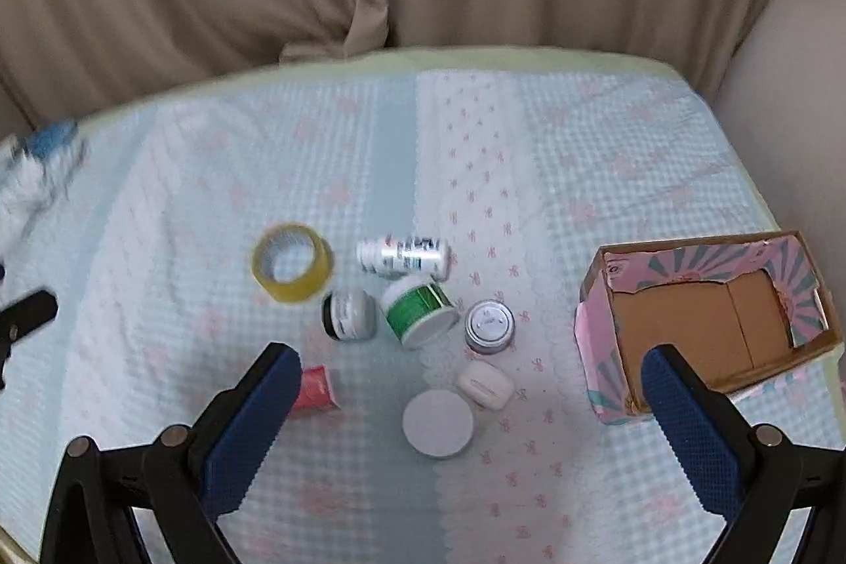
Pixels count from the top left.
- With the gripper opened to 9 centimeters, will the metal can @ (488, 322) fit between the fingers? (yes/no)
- yes
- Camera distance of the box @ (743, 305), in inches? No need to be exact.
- roughly 18 inches
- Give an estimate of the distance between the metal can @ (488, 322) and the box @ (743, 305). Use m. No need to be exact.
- roughly 0.36 meters
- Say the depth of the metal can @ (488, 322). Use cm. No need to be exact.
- roughly 42 centimeters
